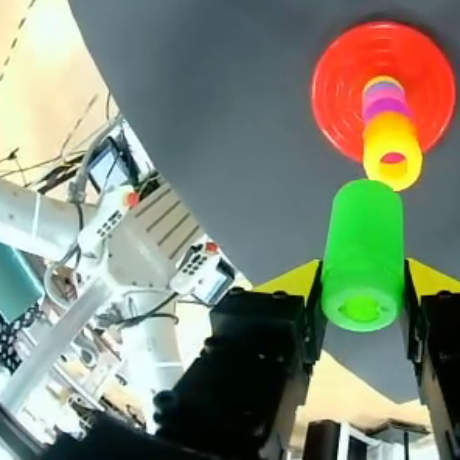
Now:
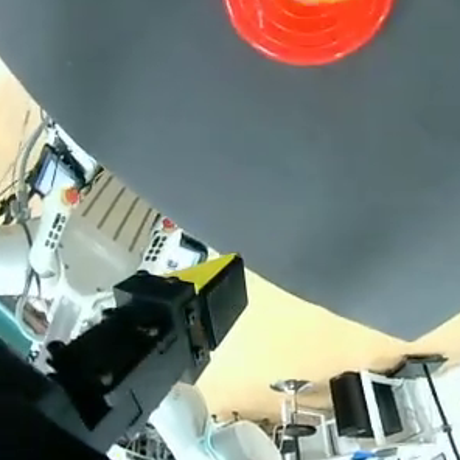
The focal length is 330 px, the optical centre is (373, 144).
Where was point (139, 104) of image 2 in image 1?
[219, 148]
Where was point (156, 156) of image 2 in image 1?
[222, 193]
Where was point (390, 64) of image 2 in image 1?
[437, 170]
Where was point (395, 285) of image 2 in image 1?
[398, 350]
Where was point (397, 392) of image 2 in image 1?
[370, 451]
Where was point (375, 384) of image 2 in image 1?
[352, 438]
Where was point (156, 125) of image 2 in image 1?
[229, 169]
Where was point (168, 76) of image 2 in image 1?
[250, 135]
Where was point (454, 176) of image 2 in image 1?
out of view
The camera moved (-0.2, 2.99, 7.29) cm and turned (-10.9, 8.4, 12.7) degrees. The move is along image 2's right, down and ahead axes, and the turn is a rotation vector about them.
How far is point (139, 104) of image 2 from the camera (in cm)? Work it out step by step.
In image 1: (219, 148)
Lens distortion: too large to triangulate
Estimated depth ≈ 30.9 cm
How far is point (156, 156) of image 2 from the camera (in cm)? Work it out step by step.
In image 1: (222, 193)
Lens distortion: too large to triangulate
Estimated depth ≈ 34.1 cm
